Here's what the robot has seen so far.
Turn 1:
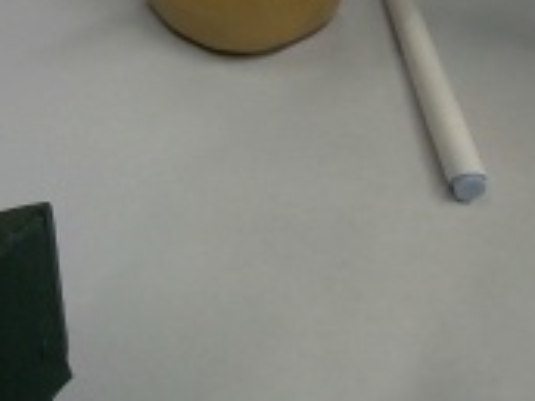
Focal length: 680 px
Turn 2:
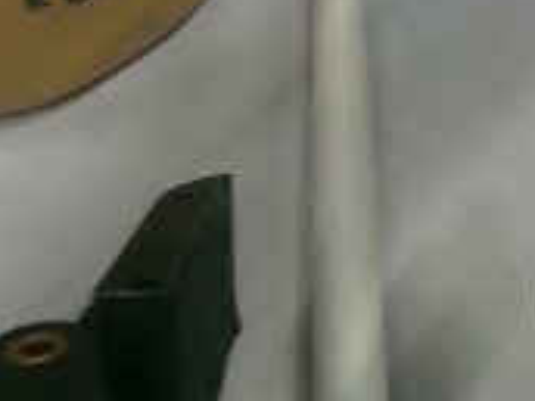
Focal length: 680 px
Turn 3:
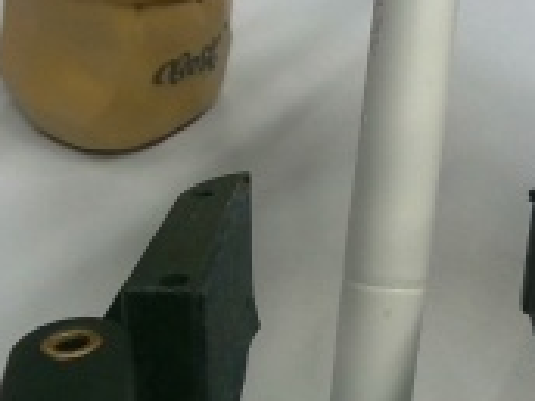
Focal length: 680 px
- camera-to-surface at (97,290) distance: 8.0 inches
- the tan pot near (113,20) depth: 8.4 inches
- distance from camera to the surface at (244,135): 10.6 inches
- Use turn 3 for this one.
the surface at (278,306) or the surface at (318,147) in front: the surface at (278,306)
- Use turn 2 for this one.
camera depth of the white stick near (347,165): 5.1 inches
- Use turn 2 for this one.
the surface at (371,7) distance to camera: 6.5 inches
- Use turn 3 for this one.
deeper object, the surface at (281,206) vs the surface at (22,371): the surface at (281,206)
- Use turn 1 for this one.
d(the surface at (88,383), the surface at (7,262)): 3.6 inches
